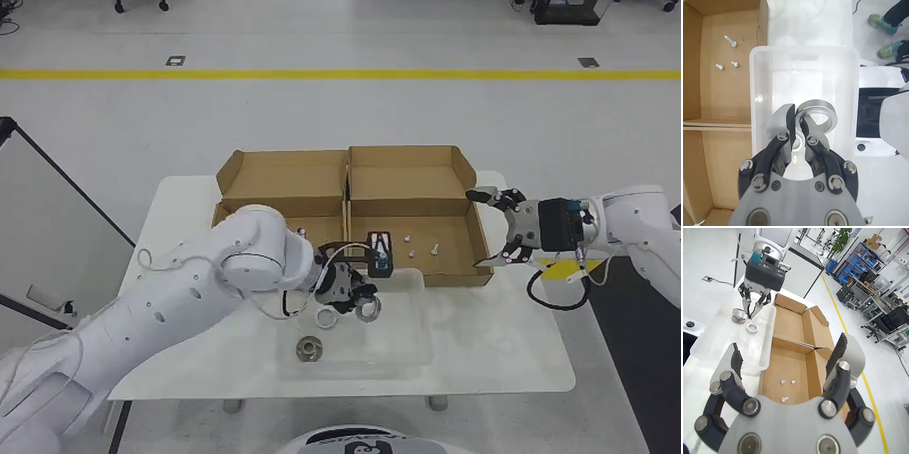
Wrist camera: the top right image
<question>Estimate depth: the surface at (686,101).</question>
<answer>Approx. 255 mm.</answer>
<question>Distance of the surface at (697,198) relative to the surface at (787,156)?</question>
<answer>Approx. 410 mm.</answer>
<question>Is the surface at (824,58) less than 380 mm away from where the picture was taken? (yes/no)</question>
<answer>Yes.</answer>
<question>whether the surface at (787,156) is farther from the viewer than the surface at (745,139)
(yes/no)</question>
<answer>No.</answer>
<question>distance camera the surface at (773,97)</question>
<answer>Approx. 281 mm.</answer>
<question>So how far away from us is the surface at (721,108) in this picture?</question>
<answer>Approx. 291 mm.</answer>
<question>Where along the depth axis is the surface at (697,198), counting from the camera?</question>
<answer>Approx. 276 mm.</answer>
